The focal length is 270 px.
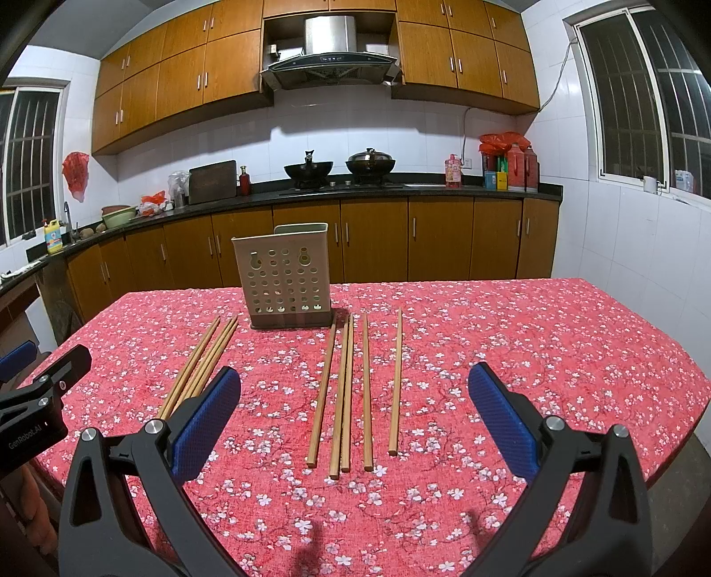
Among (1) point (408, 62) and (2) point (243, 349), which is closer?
(2) point (243, 349)

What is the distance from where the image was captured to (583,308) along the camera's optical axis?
16.25 inches

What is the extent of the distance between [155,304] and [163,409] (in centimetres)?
35.9

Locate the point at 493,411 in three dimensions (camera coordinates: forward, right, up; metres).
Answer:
(0.087, 0.052, -0.047)

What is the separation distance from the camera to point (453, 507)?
147mm

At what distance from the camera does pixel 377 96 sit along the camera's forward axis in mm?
1699

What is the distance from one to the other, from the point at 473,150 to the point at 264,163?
164.8 cm

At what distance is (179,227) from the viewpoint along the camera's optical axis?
1416 millimetres

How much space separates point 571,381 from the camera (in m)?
0.243

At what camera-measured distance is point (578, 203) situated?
131.1 centimetres

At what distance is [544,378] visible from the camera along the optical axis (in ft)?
0.851

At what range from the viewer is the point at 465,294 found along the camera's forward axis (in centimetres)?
49.8

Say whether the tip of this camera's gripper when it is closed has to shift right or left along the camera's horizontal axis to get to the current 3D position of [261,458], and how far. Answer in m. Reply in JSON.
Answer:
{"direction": "left", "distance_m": 0.083}

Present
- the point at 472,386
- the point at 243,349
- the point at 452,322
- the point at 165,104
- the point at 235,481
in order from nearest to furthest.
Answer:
1. the point at 472,386
2. the point at 235,481
3. the point at 243,349
4. the point at 452,322
5. the point at 165,104

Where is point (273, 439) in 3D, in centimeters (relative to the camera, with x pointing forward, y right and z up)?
(21.8, -7.6, -13.9)

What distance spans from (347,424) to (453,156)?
2.085m

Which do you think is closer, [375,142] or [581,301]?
[581,301]

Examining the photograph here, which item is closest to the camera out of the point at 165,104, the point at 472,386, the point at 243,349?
the point at 472,386

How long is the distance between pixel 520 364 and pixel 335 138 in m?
1.965

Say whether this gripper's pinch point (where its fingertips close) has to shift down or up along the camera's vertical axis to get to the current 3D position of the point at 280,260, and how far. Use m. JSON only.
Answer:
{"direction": "up", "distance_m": 0.074}

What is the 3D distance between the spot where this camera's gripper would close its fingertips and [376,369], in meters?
0.194

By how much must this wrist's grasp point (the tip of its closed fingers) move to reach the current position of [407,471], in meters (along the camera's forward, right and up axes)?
(0.056, 0.042, -0.112)

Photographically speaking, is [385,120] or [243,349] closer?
[243,349]

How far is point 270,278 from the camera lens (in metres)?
0.376

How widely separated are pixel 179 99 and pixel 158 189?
0.854 metres

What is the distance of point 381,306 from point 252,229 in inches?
48.85

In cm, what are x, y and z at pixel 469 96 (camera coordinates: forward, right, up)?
(151.2, 83.0, 139.5)
